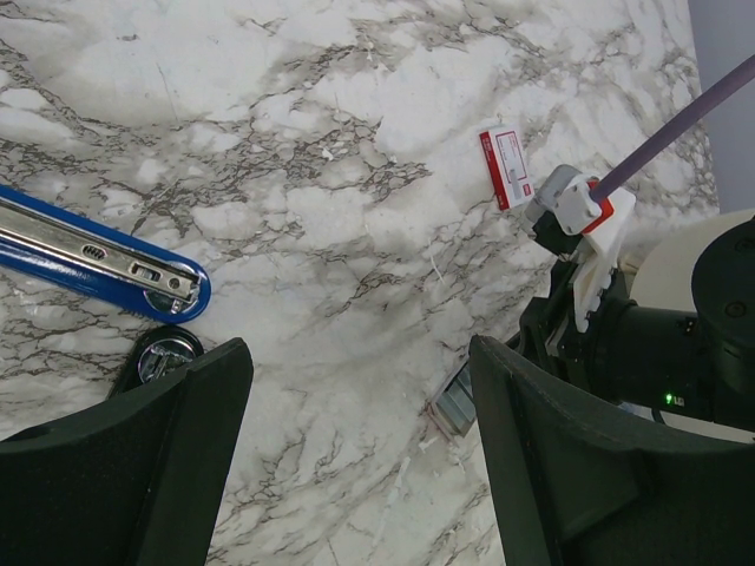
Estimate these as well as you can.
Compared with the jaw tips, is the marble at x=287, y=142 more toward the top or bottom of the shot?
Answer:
Top
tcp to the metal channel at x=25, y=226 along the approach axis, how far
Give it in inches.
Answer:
2.6 inches
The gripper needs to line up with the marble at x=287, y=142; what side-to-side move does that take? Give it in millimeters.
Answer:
52 millimeters left
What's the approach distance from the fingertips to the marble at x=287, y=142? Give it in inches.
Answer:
7.1 inches
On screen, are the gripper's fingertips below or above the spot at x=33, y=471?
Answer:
Above
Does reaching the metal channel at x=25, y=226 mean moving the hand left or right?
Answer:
Left
